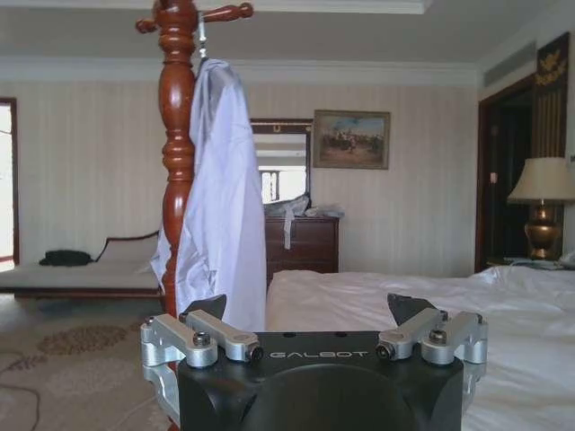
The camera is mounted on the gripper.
Checking: how far is the surface at (74, 321) from my camera right now? Use a full sentence.
The surface at (74, 321) appears at a camera distance of 3.02 m.
Work out how far the surface at (274, 27) is from the camera's viewpoint. Use a full sentence.
From the lens, the surface at (274, 27) is about 3.09 m away.
What depth does the camera see the surface at (351, 247) at? Use a full sentence.
From the look of it, the surface at (351, 247) is 3.87 m from the camera.
